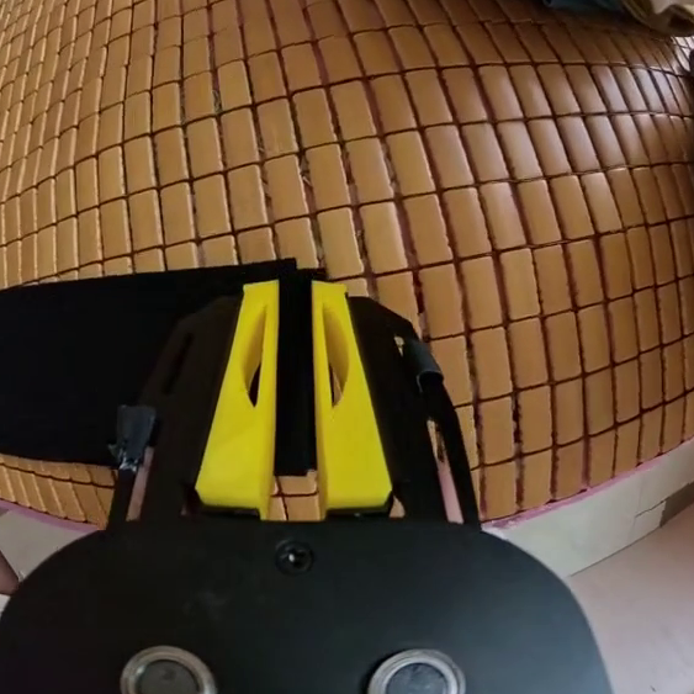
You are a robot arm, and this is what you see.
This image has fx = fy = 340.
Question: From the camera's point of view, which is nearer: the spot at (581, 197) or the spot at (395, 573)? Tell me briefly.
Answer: It's the spot at (395, 573).

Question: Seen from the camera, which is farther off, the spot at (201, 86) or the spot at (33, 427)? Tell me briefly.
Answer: The farther one is the spot at (33, 427).

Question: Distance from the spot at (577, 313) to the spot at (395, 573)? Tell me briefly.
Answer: I'd say 19.3 centimetres.

